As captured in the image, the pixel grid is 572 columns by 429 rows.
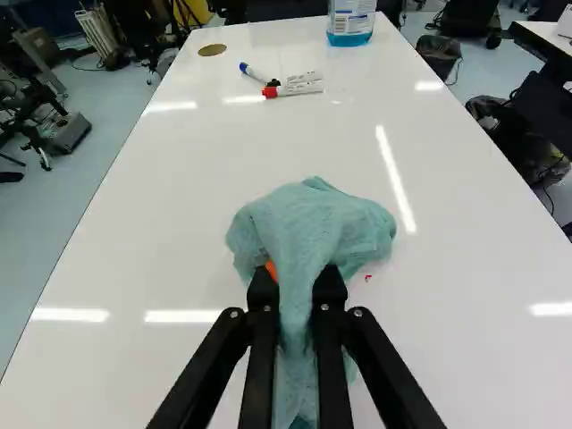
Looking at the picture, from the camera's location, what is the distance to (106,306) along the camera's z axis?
0.219 meters

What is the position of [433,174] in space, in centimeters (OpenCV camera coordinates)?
(19.0, -6.7, 29.1)

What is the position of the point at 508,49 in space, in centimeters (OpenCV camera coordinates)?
(236.3, -192.1, 223.2)

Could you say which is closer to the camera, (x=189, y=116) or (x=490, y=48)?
(x=189, y=116)

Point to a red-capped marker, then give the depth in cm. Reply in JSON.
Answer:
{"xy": [294, 89], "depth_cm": 41.2}

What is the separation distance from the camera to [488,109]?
97.4 centimetres

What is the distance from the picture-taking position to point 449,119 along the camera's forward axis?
35.3 cm

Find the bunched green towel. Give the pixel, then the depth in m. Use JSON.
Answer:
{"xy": [308, 227], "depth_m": 0.159}

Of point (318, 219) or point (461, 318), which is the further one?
point (461, 318)

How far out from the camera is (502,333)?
18.6 cm

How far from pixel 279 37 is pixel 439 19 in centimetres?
330.5

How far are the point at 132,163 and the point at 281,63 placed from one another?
394 millimetres

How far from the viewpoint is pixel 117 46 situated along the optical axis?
8.382ft

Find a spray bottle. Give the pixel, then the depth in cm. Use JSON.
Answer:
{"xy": [351, 22], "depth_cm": 48.6}

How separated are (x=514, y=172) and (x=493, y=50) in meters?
3.247

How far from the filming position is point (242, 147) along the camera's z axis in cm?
34.4

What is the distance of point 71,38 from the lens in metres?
3.077

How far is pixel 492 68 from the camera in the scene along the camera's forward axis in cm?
200.4

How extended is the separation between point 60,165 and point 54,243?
30.66 inches

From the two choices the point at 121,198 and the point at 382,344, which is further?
the point at 121,198
